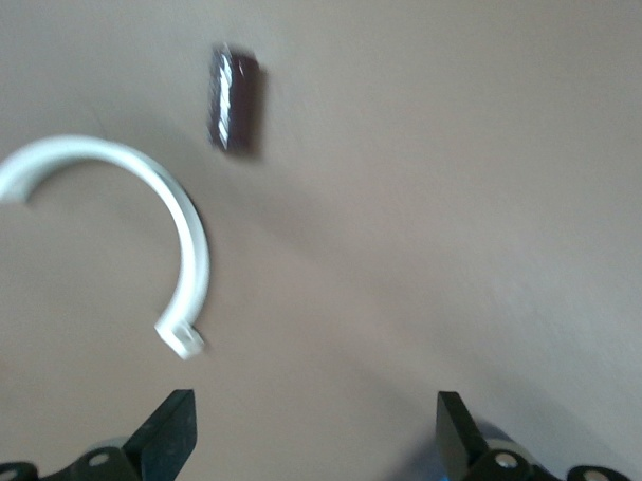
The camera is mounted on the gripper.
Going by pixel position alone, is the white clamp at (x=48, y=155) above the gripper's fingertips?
Yep.
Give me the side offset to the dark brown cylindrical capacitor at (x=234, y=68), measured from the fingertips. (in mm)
Left: 58 mm.
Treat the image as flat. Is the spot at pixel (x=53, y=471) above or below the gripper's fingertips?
Below.
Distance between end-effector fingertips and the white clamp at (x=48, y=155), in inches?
10.2 in.
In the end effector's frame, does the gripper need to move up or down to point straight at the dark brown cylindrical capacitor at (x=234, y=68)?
Up.
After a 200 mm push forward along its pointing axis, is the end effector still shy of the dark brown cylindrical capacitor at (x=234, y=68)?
Nope.
